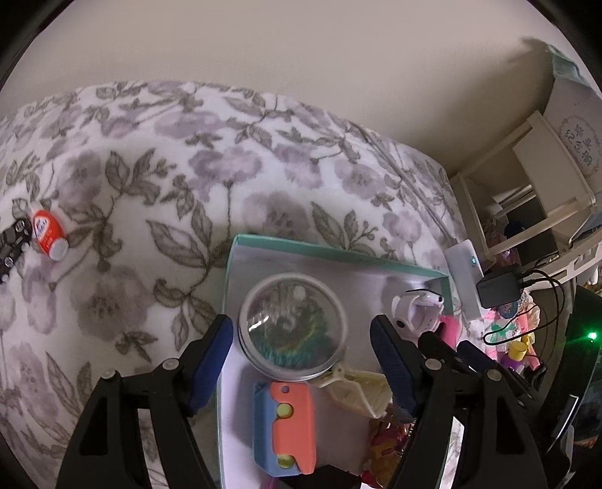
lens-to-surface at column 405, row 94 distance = 11 inches.
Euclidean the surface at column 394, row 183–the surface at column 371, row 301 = 7 inches.
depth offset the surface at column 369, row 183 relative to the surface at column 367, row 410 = 6 inches.
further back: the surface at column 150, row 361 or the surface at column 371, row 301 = The surface at column 371, row 301.
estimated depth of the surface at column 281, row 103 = 10 inches.
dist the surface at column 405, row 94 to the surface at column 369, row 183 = 7 inches.
